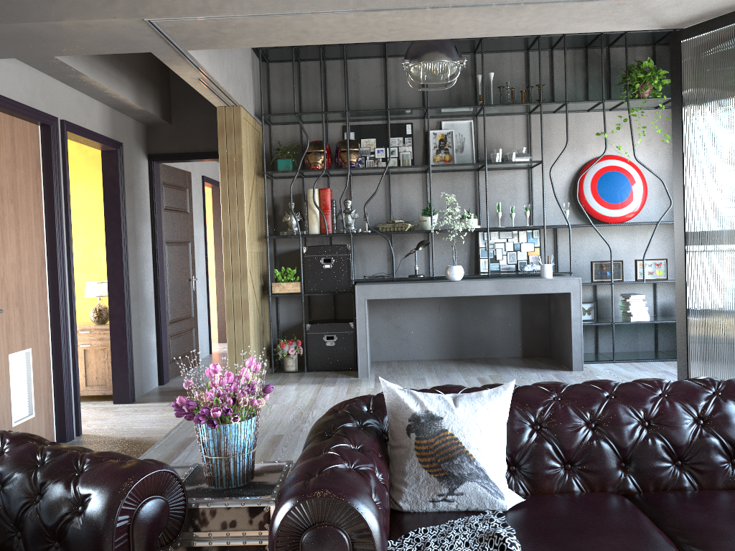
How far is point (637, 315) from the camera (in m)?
6.485
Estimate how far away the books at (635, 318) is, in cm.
649.5
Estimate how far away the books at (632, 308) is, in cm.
650.4
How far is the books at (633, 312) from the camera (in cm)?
649.5
